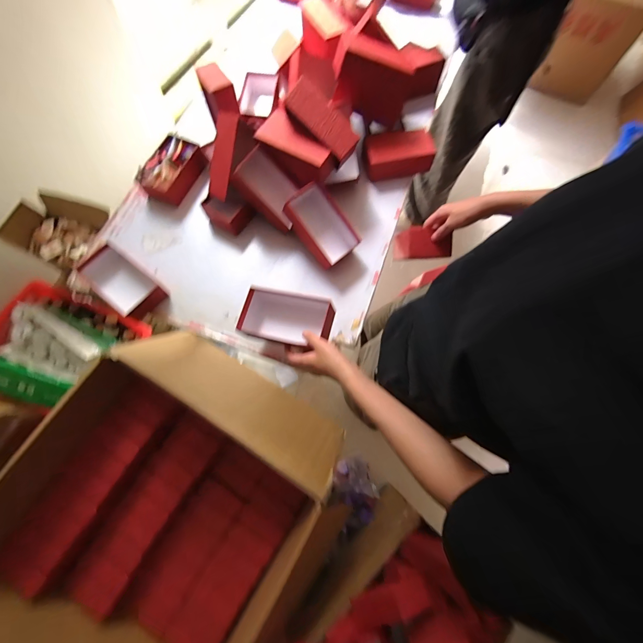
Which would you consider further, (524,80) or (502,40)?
(524,80)

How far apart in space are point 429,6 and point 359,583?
175.1 centimetres

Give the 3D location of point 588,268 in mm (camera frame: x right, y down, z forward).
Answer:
(281, -56, 317)

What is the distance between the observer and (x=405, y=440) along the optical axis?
1.247 ft

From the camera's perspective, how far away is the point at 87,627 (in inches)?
31.90

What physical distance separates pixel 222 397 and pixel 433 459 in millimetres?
662

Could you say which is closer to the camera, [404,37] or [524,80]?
[524,80]

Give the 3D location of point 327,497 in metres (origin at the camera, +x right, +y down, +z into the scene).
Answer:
(0.014, 0.412, 0.706)

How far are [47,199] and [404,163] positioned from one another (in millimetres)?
1083

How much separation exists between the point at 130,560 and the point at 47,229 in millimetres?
1039

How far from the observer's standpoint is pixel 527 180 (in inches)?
88.10

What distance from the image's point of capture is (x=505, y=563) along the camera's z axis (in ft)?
0.654

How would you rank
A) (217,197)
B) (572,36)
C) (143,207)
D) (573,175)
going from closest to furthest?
(217,197) < (143,207) < (572,36) < (573,175)

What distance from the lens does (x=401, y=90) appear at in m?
0.812

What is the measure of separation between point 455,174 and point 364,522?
1.339 meters

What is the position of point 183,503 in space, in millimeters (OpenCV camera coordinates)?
(-461, 610, 1009)

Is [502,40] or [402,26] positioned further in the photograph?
[402,26]

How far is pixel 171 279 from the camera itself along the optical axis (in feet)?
2.177

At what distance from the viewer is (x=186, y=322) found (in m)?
0.642

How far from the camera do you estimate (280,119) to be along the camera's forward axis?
611mm

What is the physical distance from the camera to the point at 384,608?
673 mm

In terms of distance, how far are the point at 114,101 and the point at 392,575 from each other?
2.322 meters

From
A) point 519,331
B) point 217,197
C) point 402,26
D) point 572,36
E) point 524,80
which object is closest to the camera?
point 519,331
